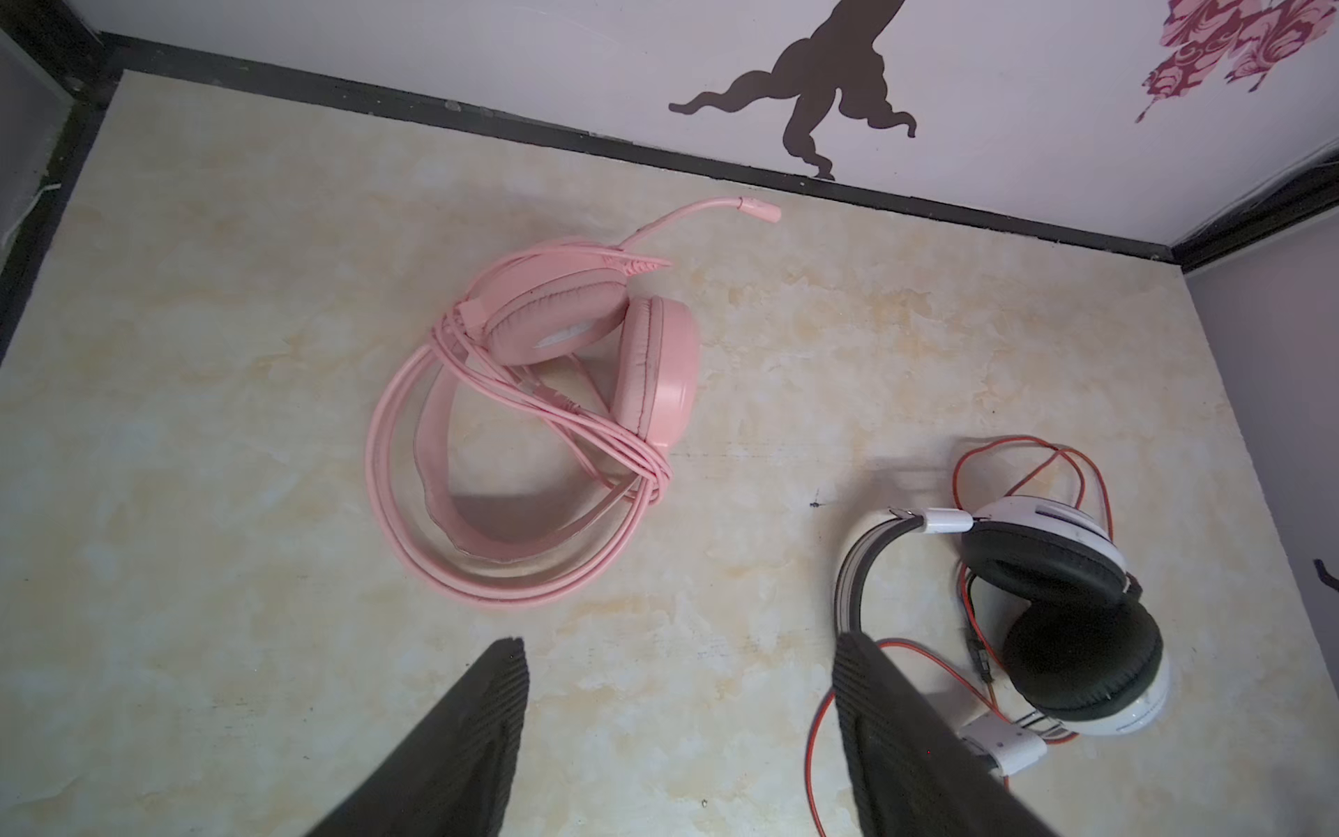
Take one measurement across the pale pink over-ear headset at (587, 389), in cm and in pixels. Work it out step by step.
Actual span: about 16.6 cm
Endpoints: (434, 325), (684, 430)
Span in pixels = sqrt((684 - 434)^2 + (430 - 325)^2) = 271 px
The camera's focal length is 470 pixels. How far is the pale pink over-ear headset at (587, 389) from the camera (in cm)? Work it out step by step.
Depth = focal length * actual span / span in pixels = 470 * 16.6 / 271 = 28.8 cm
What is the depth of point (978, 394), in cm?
46.3
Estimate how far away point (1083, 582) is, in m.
0.32
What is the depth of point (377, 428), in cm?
29.1
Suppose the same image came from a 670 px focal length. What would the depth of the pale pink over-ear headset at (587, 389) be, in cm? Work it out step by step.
Depth = focal length * actual span / span in pixels = 670 * 16.6 / 271 = 41.0 cm
